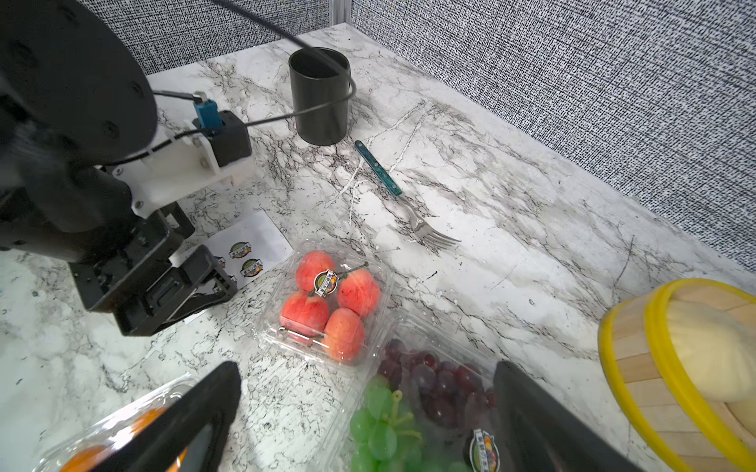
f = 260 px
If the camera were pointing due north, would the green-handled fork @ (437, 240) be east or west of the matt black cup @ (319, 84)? East
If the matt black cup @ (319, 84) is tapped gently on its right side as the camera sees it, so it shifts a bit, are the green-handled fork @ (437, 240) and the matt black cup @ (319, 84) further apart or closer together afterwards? Further apart
